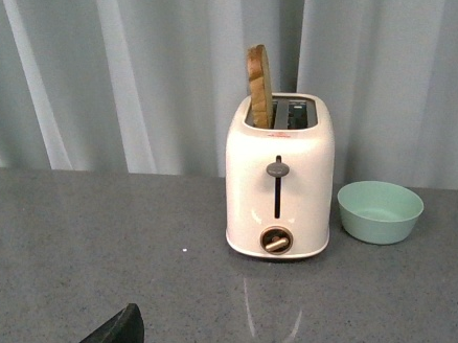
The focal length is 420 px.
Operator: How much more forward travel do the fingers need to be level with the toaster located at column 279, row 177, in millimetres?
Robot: Still 348 millimetres.
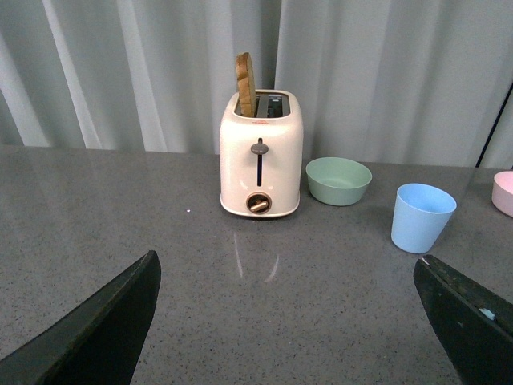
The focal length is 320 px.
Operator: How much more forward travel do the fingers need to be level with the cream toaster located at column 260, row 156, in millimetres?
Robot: Still 347 millimetres.
